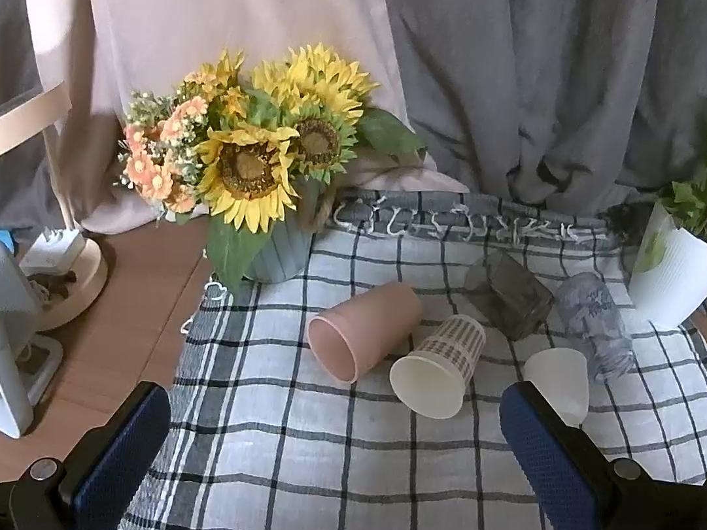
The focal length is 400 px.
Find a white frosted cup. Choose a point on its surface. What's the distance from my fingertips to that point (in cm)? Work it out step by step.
Where the fingertips would meet: at (333, 374), depth: about 13.1 cm
White frosted cup: at (431, 376), depth: about 33.5 cm
Ahead = object depth - fingertip depth = 33.5 - 13.1 = 20.4 cm
Right of the fingertips: about 8.5 cm
Down from the fingertips: about 5.8 cm
Total distance = sqrt(ahead^2 + right^2 + down^2) = sqrt(20.4^2 + 8.5^2 + 5.8^2) = 22.8 cm
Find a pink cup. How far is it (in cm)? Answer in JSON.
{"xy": [348, 338], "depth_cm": 35.2}
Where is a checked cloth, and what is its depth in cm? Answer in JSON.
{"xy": [305, 524], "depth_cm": 28.5}
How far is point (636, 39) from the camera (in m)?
0.302
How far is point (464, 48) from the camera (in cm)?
40.1
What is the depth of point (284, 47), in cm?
44.0
